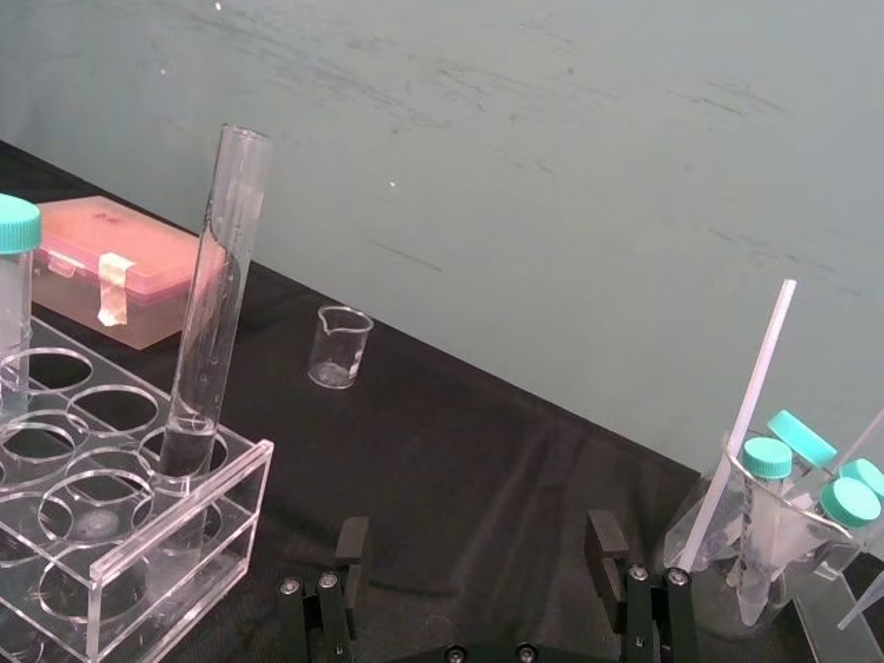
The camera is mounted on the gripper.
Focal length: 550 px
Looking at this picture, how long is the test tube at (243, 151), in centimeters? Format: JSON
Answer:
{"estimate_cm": 13.2}
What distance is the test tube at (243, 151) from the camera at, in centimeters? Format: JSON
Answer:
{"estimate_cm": 18.7}
